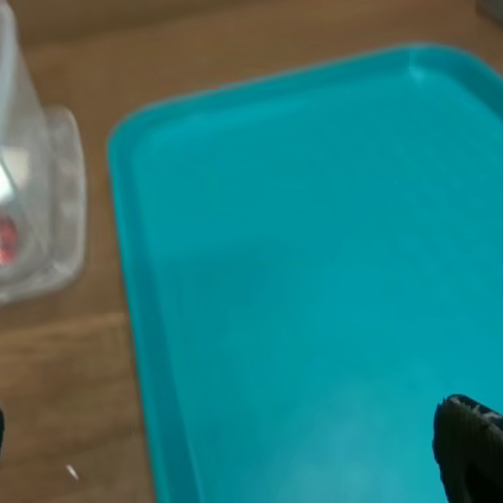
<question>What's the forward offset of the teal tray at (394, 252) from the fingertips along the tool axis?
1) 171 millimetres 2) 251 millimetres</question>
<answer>1)</answer>
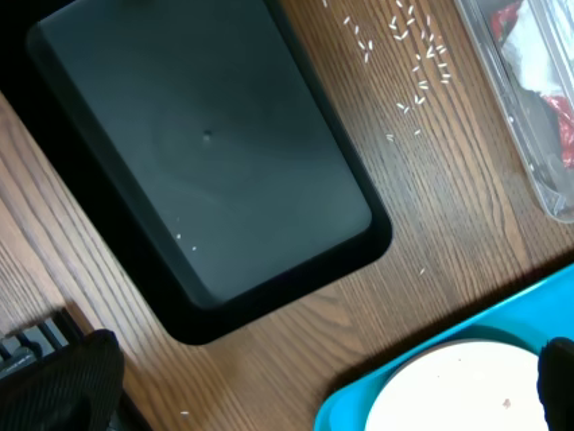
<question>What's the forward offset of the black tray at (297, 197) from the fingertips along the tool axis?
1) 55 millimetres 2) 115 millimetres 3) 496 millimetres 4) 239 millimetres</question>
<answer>4)</answer>
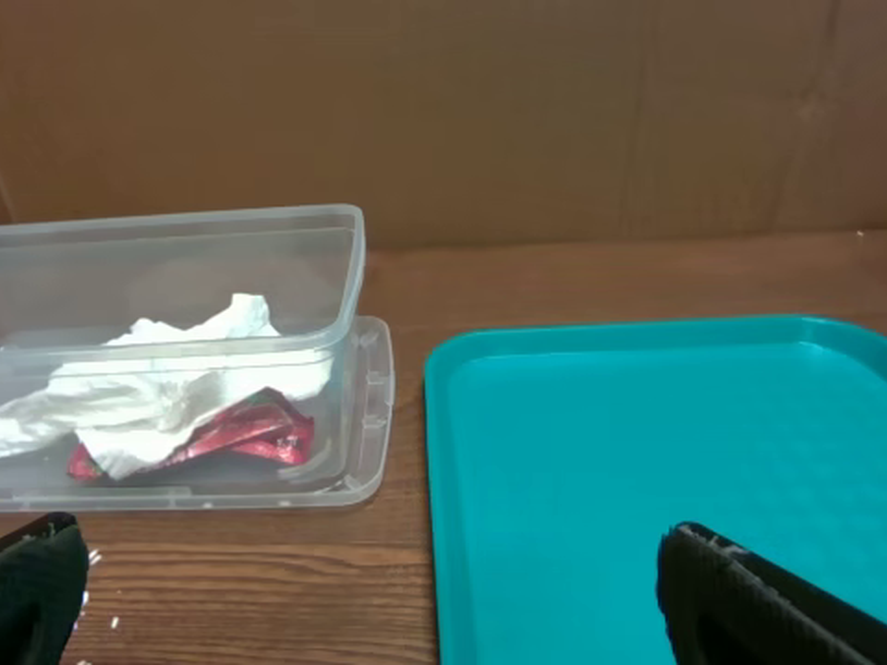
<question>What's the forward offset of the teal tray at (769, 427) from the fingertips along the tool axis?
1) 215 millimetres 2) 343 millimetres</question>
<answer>1)</answer>
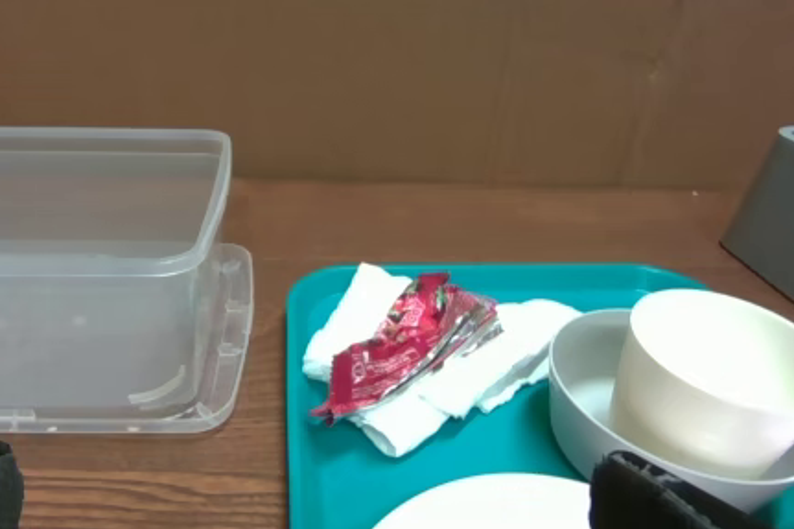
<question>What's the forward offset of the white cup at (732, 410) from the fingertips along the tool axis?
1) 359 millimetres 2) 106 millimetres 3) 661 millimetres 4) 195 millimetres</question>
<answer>2)</answer>
